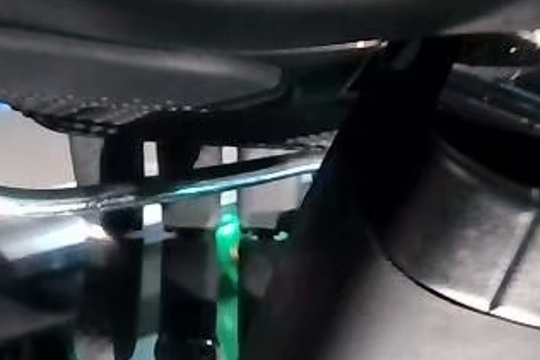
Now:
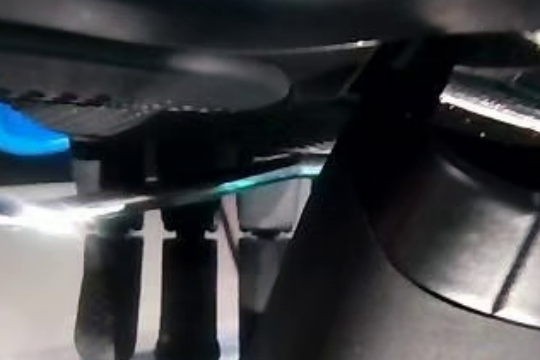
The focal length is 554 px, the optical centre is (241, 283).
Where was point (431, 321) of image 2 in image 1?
moved
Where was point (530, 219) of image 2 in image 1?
on the gripper
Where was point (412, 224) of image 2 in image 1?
on the gripper
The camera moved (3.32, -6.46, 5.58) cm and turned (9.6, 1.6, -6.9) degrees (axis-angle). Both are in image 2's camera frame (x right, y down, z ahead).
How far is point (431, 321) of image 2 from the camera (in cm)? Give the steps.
Match in image 1: it moved, so can't triangulate
Estimated depth ≈ 6.8 cm
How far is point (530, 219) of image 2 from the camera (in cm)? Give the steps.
Match in image 1: it moves with the camera, so can't triangulate
Estimated depth ≈ 6.2 cm
